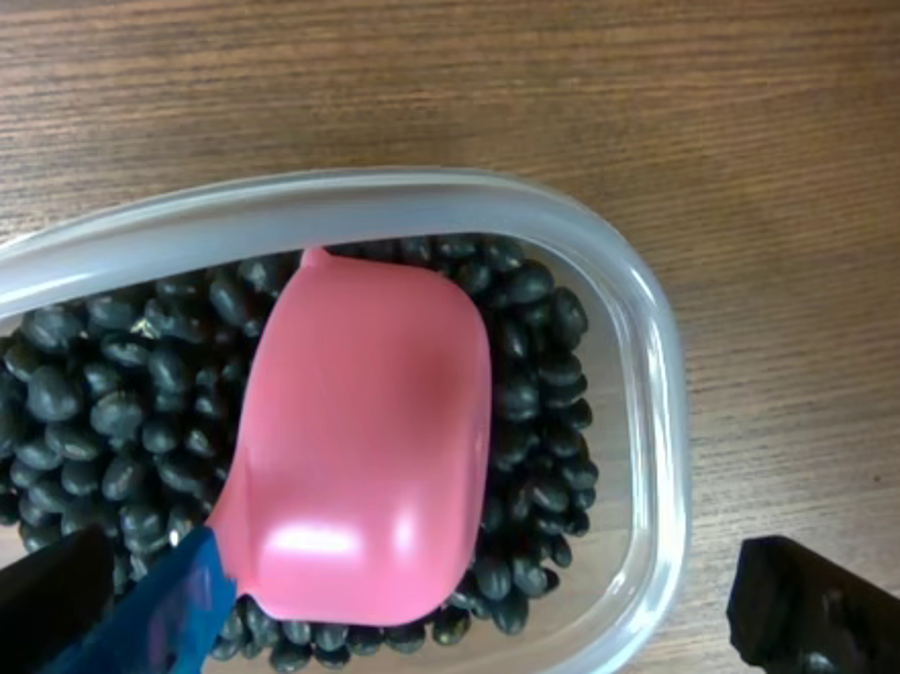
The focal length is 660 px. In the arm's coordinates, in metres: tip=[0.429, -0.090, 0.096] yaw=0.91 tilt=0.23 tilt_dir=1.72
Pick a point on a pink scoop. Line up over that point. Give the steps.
Pink scoop: pixel (347, 515)
Going straight down, the gripper lands at: (413, 487)
Gap right in the picture ~ -0.012 m
Gap up in the picture ~ -0.004 m
Picture right, in the arm's axes = (cos(yaw), sin(yaw)) = (cos(0.91), sin(0.91)) = (0.614, 0.790)
Picture up, in the arm's axes = (-sin(yaw), cos(yaw)) = (-0.790, 0.614)
Move = gap right * picture right + gap up * picture up = -0.012 * (0.614, 0.790) + (-0.004) * (-0.790, 0.614) = (-0.004, -0.012) m
Target = tip + move = (0.429, -0.090) + (-0.004, -0.012) = (0.425, -0.102) m
Length of the move = sqrt((-0.004)**2 + (-0.012)**2) = 0.013 m
Lined up before moving (within 0.02 m)? 0.013 < 0.02, so yes
